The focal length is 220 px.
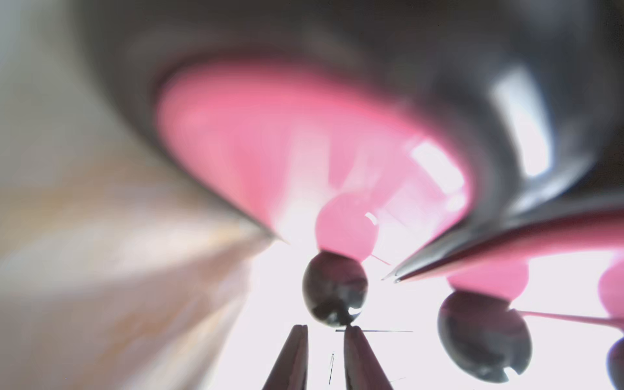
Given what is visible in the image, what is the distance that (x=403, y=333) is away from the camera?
0.556m

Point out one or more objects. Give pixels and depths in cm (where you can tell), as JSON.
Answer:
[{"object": "blurred pink drawer", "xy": [270, 141]}, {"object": "black knob", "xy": [334, 294], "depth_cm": 8.3}]

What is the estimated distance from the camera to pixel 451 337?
0.082 meters

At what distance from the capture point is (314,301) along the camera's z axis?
0.277ft
